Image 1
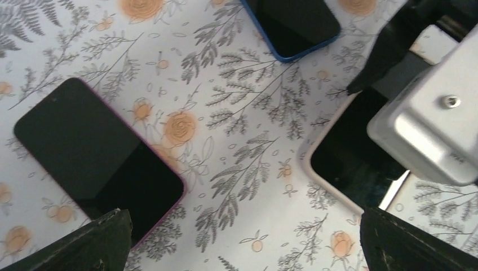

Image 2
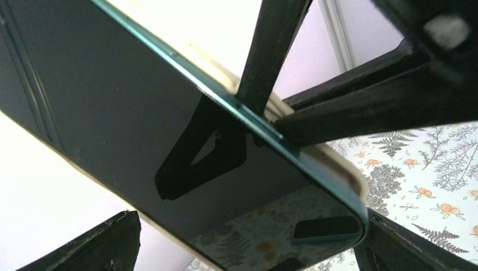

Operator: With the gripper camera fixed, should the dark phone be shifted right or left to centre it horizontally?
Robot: left
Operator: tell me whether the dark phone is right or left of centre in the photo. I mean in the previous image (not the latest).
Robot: left
